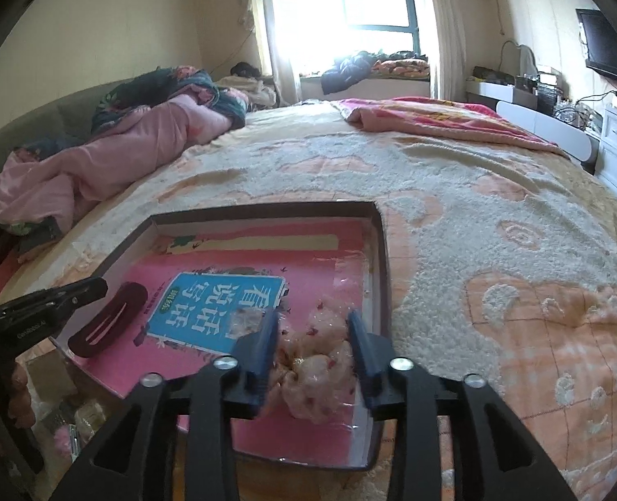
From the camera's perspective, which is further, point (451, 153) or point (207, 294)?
point (451, 153)

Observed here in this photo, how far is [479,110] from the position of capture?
39.27 inches

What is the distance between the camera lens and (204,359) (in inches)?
6.31

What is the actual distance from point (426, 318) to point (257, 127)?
1.009 metres

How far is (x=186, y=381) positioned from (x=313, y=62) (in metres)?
3.113

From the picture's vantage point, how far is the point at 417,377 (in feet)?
0.216

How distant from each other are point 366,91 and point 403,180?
7.941 ft

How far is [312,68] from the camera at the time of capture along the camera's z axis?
2.324 metres

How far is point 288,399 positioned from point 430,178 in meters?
0.375

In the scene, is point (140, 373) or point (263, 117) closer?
point (140, 373)

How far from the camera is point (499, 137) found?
520 mm

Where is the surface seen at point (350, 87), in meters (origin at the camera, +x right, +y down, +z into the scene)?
(0.423, -1.692, 2.183)

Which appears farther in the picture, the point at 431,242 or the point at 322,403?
the point at 431,242

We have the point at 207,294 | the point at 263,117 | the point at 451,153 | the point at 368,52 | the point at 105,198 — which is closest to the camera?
the point at 207,294

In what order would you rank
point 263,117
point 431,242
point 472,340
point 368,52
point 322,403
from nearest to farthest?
point 322,403 < point 472,340 < point 431,242 < point 263,117 < point 368,52

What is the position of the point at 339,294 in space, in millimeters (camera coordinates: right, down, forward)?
(24, 35, 198)

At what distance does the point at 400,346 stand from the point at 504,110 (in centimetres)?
231.4

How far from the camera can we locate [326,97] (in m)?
2.287

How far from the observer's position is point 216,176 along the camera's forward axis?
474 mm

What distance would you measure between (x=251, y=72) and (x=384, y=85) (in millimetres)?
1380

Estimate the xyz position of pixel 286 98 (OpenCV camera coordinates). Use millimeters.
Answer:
(-220, -1520, 2185)

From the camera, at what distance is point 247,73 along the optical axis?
6.835ft

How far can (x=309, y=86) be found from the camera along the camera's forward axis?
2.261 metres
